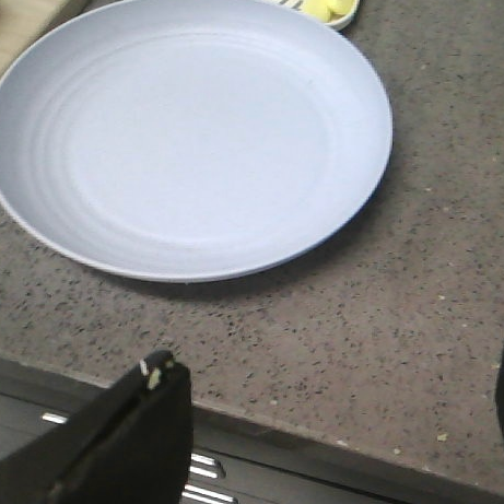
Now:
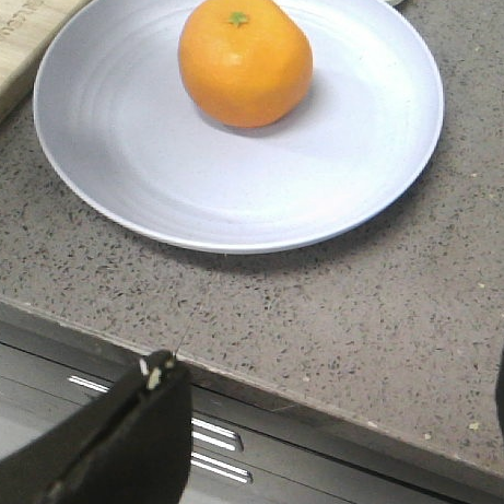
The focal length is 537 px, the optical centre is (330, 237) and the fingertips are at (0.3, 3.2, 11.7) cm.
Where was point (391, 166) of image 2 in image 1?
[347, 185]
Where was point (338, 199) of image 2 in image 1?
[296, 221]
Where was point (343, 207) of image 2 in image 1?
[301, 228]
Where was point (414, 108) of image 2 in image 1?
[365, 128]
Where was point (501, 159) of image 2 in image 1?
[453, 172]
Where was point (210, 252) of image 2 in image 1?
[170, 281]
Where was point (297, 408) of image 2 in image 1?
[268, 432]
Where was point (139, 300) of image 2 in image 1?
[101, 334]
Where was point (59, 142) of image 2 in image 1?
[10, 180]
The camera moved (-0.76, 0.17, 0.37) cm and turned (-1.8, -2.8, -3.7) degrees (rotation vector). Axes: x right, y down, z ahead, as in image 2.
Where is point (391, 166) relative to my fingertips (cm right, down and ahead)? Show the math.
In image 1: (347, 185)
Lens distortion: small
Without the rotation = (347, 185) rotated by (1.8, 2.8, 3.7) degrees = (377, 170)
Disparity in x = 377 - 391 = -14 px
Pixels from centre = 377 - 330 = 47 px
Depth = (focal length * move right - pixels from centre * move ahead) / disparity = (537 * (-0.76) - 47 * 0.37) / (-14) = (-408.12 - 17.39) / (-14) = -425.51 / (-14) = 30.4 cm
Right of the camera = (x - centre x) * depth / focal length = (391 - 330) * 30.4 / 537 = 3.5 cm
Down from the camera = (y - centre y) * depth / focal length = (166 - 237) * 30.4 / 537 = -4.0 cm
Offset = (right, down, depth) - fingertips = (3.5, -4.0, 30.4) - (0.3, 3.2, 11.7) = (3.2, -7.2, 18.7) cm
Would closing now pinch that exact spot? no
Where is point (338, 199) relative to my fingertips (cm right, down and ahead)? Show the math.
In image 1: (296, 221)
Lens distortion: small
Without the rotation = (296, 221) rotated by (1.8, 2.8, 3.7) degrees = (324, 203)
Disparity in x = 324 - 338 = -14 px
Pixels from centre = 324 - 330 = -6 px
Depth = (focal length * move right - pixels from centre * move ahead) / disparity = (537 * (-0.76) - (-6) * 0.37) / (-14) = (-408.12 - (-2.22)) / (-14) = -405.9 / (-14) = 29.0 cm
Right of the camera = (x - centre x) * depth / focal length = (338 - 330) * 29.0 / 537 = 0.4 cm
Down from the camera = (y - centre y) * depth / focal length = (199 - 237) * 29.0 / 537 = -2.1 cm
Offset = (right, down, depth) - fingertips = (0.4, -2.1, 29.0) - (0.3, 3.2, 11.7) = (0.1, -5.3, 17.3) cm
Would closing now pinch that exact spot? no
